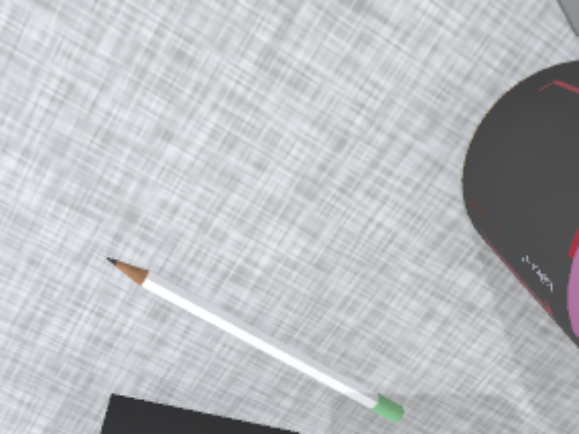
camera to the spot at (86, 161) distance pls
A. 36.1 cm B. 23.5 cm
B.
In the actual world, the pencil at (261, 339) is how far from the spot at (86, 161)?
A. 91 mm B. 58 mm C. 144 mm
A.
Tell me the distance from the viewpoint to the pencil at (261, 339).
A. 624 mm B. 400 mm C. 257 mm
C.
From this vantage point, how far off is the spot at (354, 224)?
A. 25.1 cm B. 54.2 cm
A.
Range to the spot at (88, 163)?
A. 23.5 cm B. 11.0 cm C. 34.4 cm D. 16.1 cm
A.
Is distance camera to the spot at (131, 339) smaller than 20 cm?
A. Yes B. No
B.
